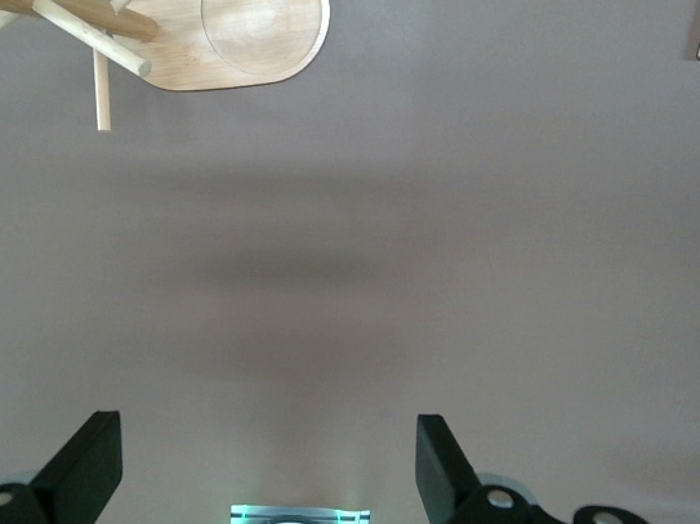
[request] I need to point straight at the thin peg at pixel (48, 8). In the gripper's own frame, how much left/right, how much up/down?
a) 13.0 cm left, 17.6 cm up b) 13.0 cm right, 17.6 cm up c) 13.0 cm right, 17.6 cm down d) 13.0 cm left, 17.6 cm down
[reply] a
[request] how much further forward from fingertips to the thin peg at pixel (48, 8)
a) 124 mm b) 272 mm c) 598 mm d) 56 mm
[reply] a
